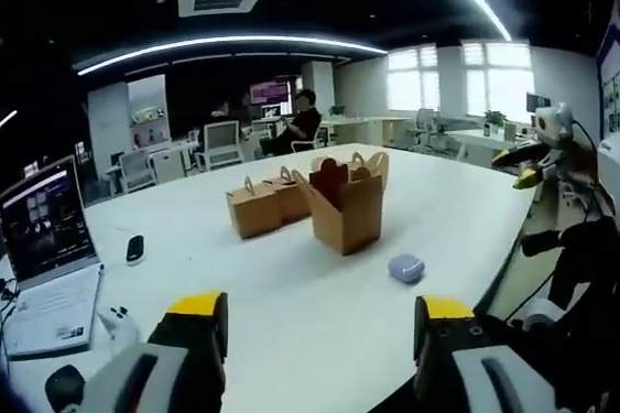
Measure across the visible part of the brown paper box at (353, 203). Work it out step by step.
Actual span ≈ 15.9 cm
Edge pixels: (340, 165), (368, 243)
Span in pixels = sqrt((368 - 340)^2 + (243 - 165)^2) = 83 px
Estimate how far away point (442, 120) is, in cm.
415.0
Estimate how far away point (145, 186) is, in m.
2.60
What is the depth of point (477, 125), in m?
3.58
